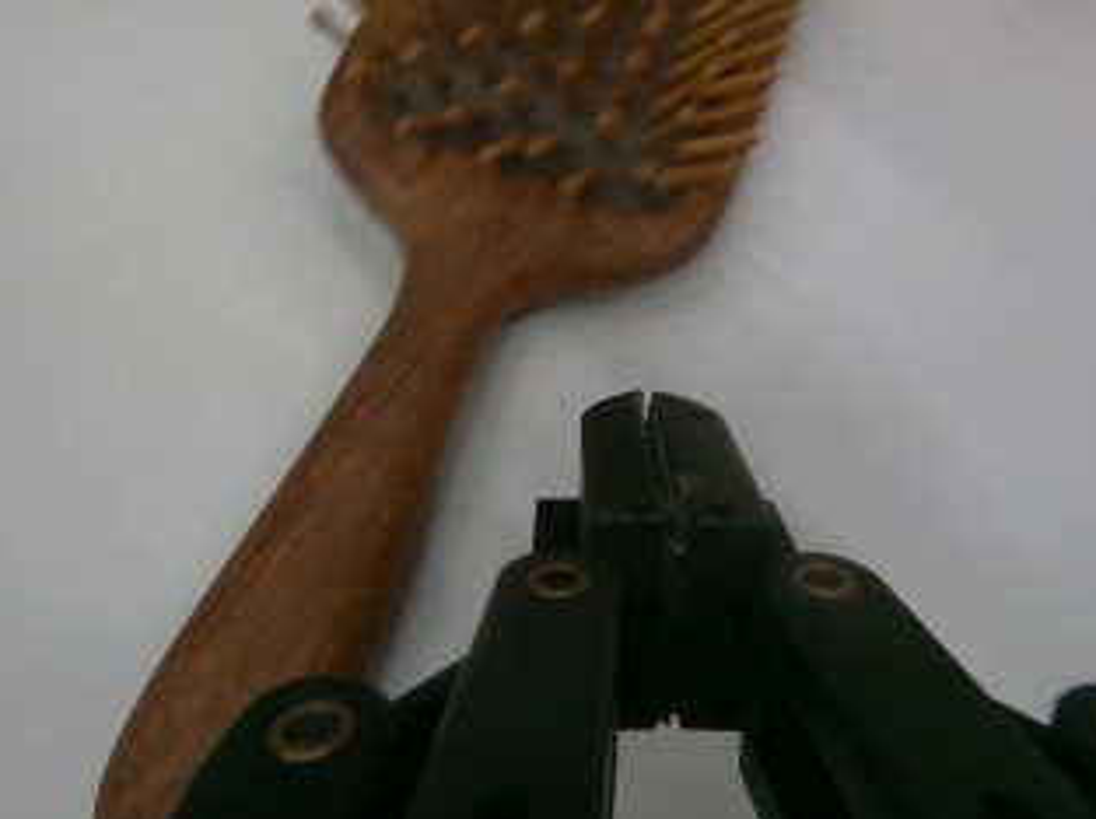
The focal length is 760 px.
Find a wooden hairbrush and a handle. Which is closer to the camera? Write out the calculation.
Wooden hairbrush: pixel (540, 127), depth ≈ 14.0 cm
Handle: pixel (295, 607), depth ≈ 11.2 cm
Comparison: 11.2 < 14.0
Closer to the camera: handle
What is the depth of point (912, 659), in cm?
6.1
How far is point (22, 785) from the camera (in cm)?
11.7
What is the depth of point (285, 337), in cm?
14.5
